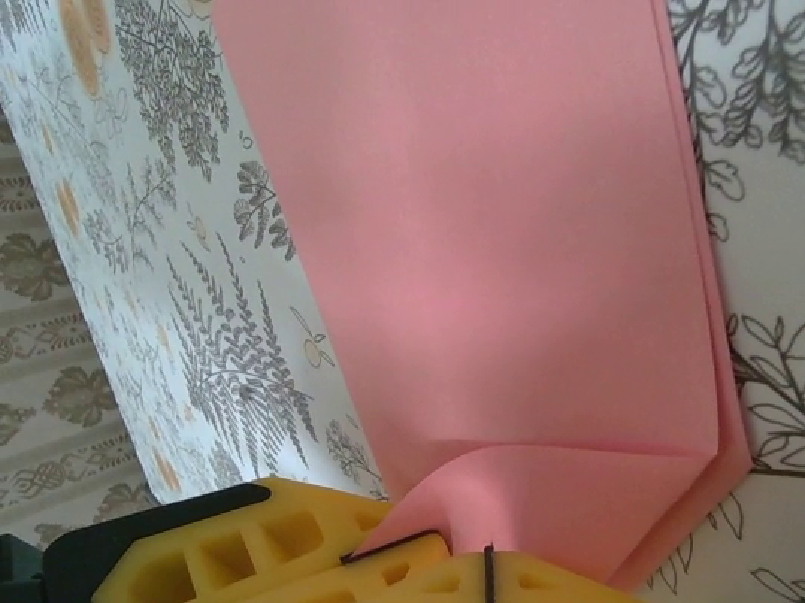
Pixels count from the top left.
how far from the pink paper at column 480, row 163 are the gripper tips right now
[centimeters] Roughly 6.4 cm.
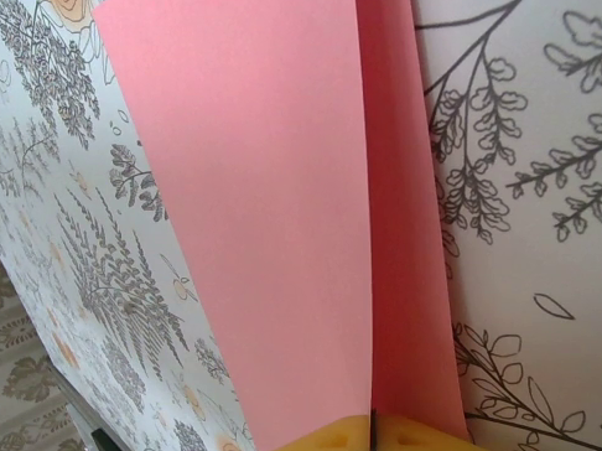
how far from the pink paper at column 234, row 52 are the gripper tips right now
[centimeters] Roughly 7.8 cm.
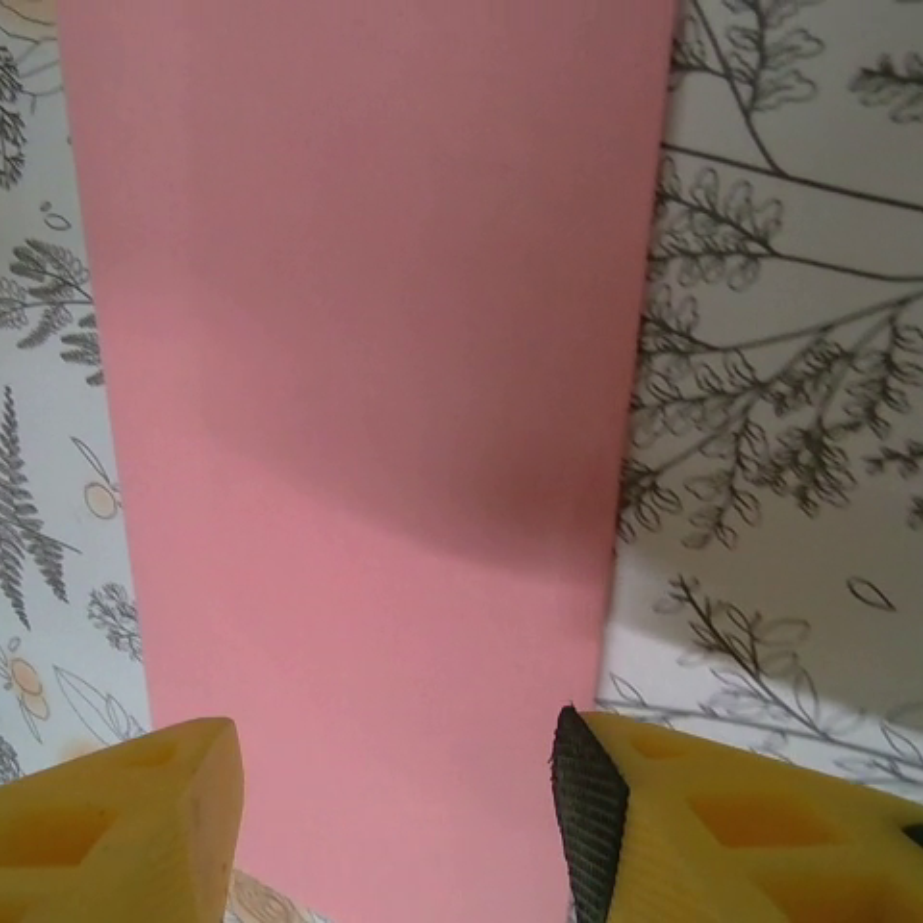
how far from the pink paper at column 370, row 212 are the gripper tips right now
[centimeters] Roughly 7.2 cm.
